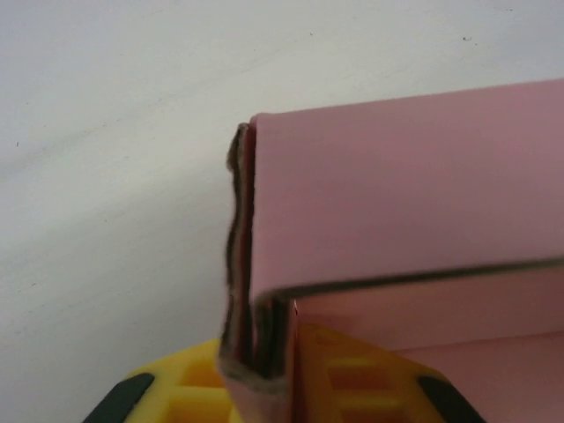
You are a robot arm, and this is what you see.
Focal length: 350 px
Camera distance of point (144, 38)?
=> Somewhere near 251 mm.
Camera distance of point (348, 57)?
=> Somewhere near 218 mm.
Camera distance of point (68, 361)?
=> Somewhere near 137 mm.
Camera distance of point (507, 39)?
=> Somewhere near 213 mm.
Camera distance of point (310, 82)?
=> Somewhere near 209 mm.
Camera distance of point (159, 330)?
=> Somewhere near 140 mm.
